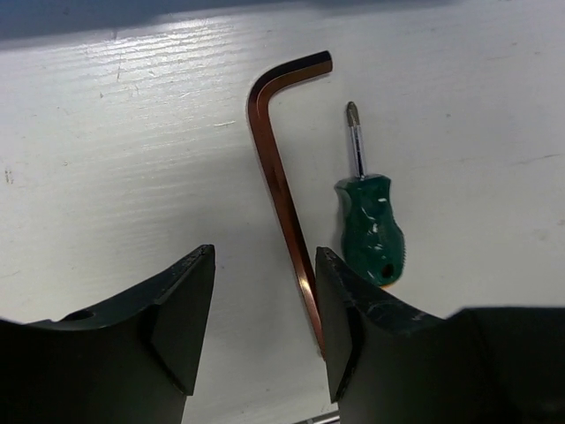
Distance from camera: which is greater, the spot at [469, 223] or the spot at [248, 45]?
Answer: The spot at [469, 223]
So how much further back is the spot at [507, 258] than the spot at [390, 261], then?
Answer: 0.057 m
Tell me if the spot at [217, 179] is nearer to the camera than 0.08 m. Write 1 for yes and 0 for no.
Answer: 0
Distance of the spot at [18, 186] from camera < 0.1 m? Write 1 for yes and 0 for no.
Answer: 0
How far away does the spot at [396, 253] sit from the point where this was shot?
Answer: 0.179 m
